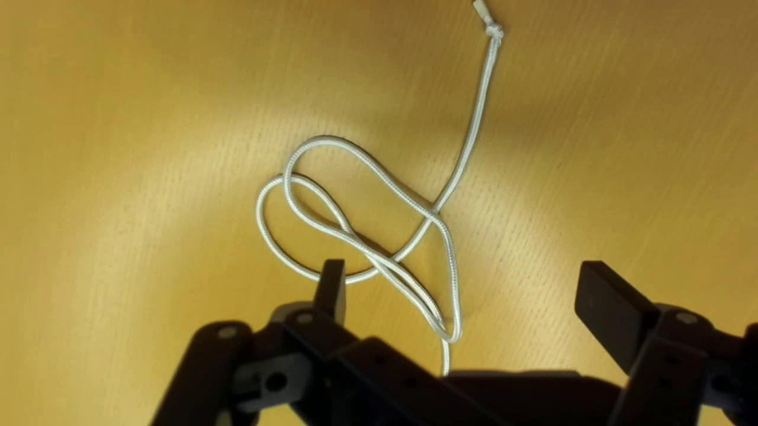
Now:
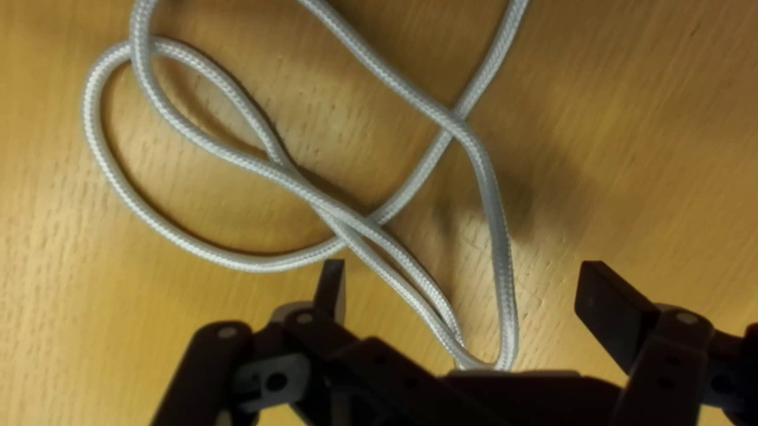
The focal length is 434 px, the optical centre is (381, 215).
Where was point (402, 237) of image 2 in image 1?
[409, 268]
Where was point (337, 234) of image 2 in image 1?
[375, 266]
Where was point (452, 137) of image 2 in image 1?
[431, 221]
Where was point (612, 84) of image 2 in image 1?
[515, 195]
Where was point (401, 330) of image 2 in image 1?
[409, 318]
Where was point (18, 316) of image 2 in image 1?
[212, 303]
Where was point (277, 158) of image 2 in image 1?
[346, 229]
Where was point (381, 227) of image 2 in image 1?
[398, 263]
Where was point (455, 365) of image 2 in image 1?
[439, 339]
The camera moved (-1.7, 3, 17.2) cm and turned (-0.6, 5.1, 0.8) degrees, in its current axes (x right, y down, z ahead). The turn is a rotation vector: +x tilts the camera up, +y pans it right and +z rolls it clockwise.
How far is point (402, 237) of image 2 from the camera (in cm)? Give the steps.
In image 1: (409, 268)
Lens distortion: small
Corrected for the turn = (409, 268) rotated by (0.6, -5.1, -0.8) degrees = (371, 263)
Disparity in x = 371 - 402 = -31 px
Pixels from centre = 371 - 381 = -10 px
Depth = (focal length × move right - pixels from centre × move ahead) / disparity = (434 × (-1.7) - (-10) × 17.2) / (-31) = (-737.8 - (-172)) / (-31) = -565.8 / (-31) = 18.3 cm
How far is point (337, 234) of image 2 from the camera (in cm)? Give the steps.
In image 1: (375, 266)
Lens distortion: small
Corrected for the turn = (375, 266) rotated by (0.6, -5.1, -0.8) degrees = (337, 262)
Disparity in y = 262 - 234 = 28 px
Pixels from centre = 262 - 215 = 47 px
Depth = (focal length × move down - pixels from centre × move ahead) / disparity = (434 × 3 - 47 × 17.2) / 28 = (1302 - 808.4) / 28 = 493.6 / 28 = 17.6 cm
